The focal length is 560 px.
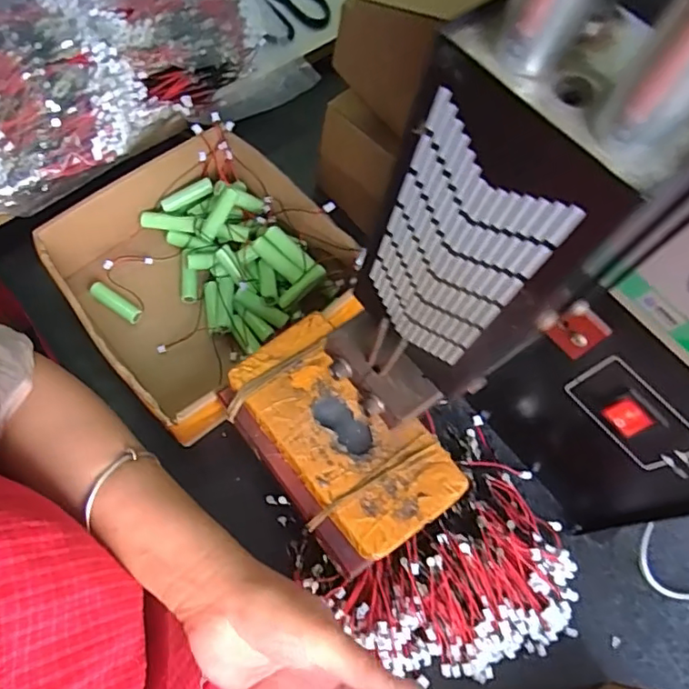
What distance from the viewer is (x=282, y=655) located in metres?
0.27

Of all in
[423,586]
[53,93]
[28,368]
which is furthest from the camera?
[53,93]

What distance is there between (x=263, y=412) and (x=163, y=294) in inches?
7.49

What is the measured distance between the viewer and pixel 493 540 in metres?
0.43

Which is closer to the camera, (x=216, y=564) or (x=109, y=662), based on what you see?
(x=109, y=662)

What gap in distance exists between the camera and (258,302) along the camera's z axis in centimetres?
46.7

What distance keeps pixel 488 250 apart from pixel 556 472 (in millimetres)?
342

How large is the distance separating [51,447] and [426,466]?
228mm

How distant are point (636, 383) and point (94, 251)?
0.42m

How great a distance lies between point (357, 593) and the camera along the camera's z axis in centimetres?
38.5

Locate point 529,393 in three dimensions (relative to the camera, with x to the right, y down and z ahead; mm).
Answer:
(140, 40, 472)

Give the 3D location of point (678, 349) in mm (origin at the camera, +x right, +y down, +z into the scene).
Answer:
(155, 4, 301)

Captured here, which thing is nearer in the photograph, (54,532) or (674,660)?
(54,532)

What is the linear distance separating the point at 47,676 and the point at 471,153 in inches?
9.91

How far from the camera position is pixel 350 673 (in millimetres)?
272

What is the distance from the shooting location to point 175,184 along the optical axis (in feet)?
1.64

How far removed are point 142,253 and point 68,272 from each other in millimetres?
68

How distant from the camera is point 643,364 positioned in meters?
0.33

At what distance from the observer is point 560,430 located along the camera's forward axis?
1.538 ft

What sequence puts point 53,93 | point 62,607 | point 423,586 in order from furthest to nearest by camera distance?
point 53,93 > point 423,586 > point 62,607

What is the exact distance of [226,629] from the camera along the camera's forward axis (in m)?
0.28

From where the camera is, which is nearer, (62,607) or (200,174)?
(62,607)

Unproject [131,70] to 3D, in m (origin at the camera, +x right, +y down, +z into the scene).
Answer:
(-0.193, -0.243, 0.485)
